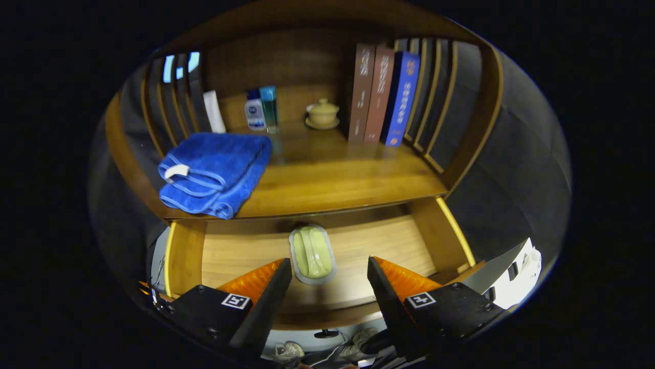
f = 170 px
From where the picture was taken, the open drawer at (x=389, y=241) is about 31.9 centimeters away.
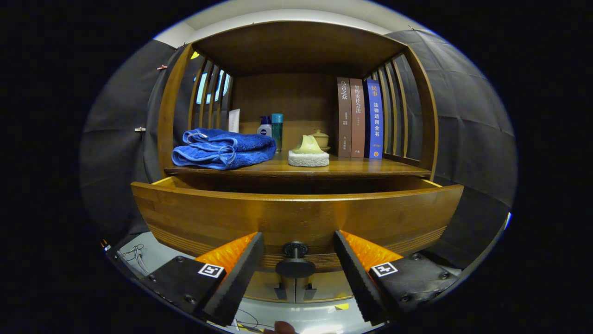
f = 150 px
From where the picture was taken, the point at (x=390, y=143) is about 38.4 centimeters away.
